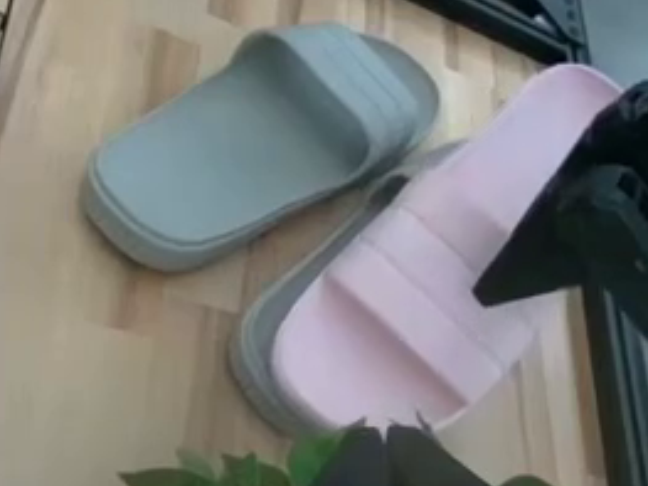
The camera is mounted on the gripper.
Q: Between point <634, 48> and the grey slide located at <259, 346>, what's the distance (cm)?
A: Looks like 272.3 cm.
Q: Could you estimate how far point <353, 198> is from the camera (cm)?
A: 48.7 cm.
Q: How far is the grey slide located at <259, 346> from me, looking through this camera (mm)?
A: Looks like 383 mm.
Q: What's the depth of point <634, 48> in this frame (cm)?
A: Depth: 277.8 cm.
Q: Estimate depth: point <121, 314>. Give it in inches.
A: About 15.3 in from the camera.
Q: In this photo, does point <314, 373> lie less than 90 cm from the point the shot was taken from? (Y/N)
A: Y
